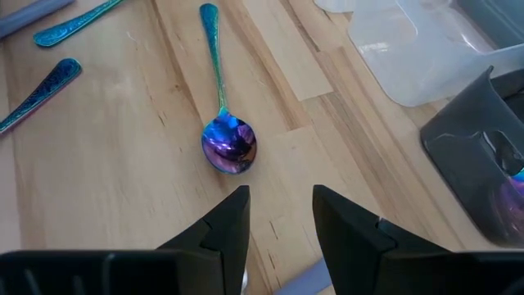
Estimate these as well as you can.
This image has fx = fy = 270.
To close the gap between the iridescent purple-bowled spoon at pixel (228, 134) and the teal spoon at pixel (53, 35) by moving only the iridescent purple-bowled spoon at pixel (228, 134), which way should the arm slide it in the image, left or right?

left

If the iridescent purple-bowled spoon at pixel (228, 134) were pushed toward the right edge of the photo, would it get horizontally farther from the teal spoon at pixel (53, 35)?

yes

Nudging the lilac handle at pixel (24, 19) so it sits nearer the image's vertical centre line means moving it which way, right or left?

right

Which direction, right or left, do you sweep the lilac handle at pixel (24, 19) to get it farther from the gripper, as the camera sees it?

left

